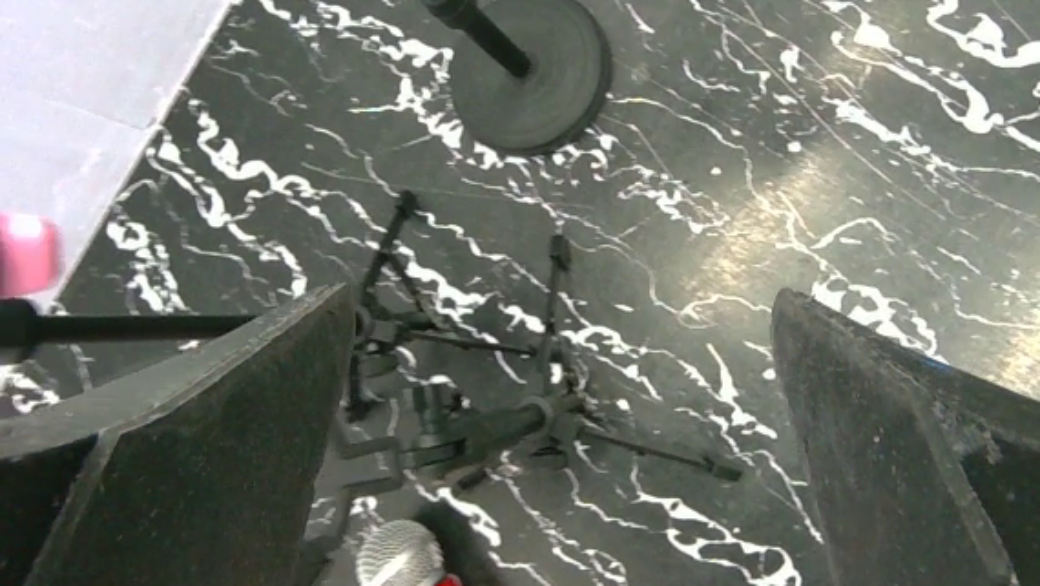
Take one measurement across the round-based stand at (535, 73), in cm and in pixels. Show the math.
Physical size ≈ 11.2 cm
Edges: (451, 73), (610, 73)
Apparent size = 610 - 451 = 159 px
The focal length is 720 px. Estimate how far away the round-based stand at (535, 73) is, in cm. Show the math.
Distance from the camera = focal length * physical size / apparent size = 720 * 11.2 / 159 = 50.7 cm
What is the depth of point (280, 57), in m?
0.562
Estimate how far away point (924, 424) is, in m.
0.086
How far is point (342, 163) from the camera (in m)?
0.531
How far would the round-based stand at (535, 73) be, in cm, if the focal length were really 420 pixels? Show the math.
Distance from the camera = focal length * physical size / apparent size = 420 * 11.2 / 159 = 29.6 cm
